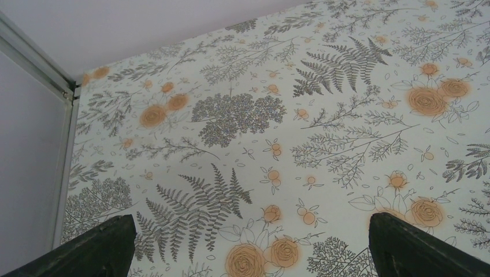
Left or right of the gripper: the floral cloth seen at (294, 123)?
Right.
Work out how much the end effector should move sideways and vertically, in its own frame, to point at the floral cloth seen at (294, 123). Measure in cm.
5.8 cm right, 4.8 cm down.
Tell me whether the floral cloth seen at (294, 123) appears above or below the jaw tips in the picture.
Above.
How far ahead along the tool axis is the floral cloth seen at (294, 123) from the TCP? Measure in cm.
22.8 cm.
